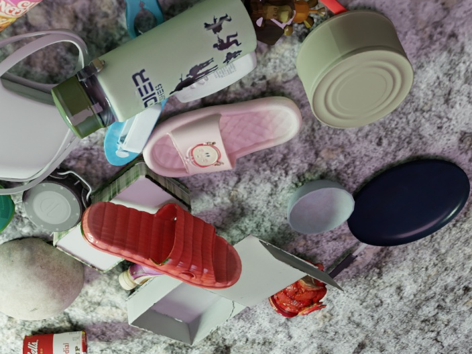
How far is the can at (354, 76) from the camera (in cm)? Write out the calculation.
Edges: (330, 18), (376, 121)
Real size across the line of sight ≈ 14.0 cm
Apparent size = √((376 − 330)² + (121 − 18)²) = 113 px
Focal length ≈ 620 px
Distance = focal length × real size ÷ apparent size = 620 × 14.0 ÷ 113 = 76.8 cm
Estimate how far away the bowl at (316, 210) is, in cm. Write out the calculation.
Edges: (287, 206), (354, 206)
Real size across the line of sight ≈ 10.6 cm
Apparent size = 354 − 287 = 67 px
Distance = focal length × real size ÷ apparent size = 620 × 10.6 ÷ 67 = 98.1 cm
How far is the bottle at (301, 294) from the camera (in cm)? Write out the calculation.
Edges: (270, 305), (325, 283)
Real size across the line of sight ≈ 10.6 cm
Apparent size = √((325 − 270)² + (305 − 283)²) = 59 px
Distance = focal length × real size ÷ apparent size = 620 × 10.6 ÷ 59 = 111.4 cm
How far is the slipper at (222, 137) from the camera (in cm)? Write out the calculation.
Edges: (142, 151), (301, 124)
Real size across the line of sight ≈ 22.1 cm
Apparent size = √((301 − 142)² + (151 − 124)²) = 161 px
Distance = focal length × real size ÷ apparent size = 620 × 22.1 ÷ 161 = 85.1 cm
